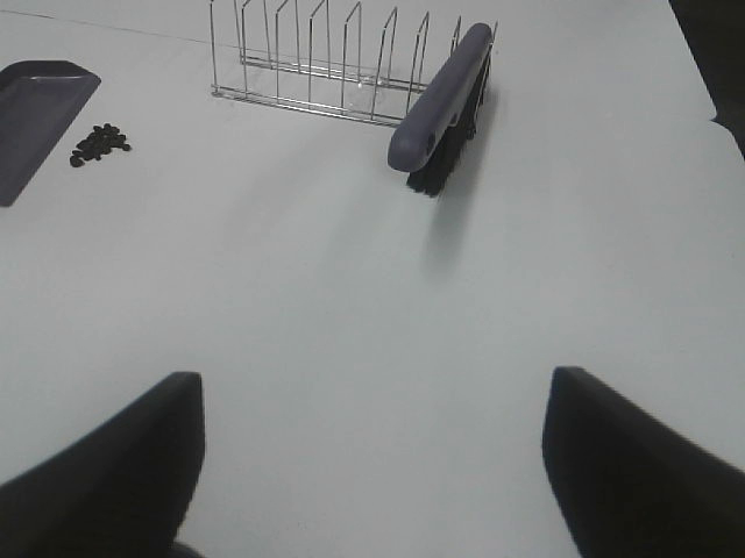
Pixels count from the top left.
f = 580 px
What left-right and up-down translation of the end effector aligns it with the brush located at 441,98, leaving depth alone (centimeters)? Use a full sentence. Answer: Centering the claw on the brush located at 441,98 means moving it 6.1 cm right and 2.7 cm up.
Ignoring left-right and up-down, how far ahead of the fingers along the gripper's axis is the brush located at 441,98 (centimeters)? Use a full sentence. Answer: The forward offset of the brush located at 441,98 from the gripper's fingertips along the gripper's pointing direction is 36.6 cm.
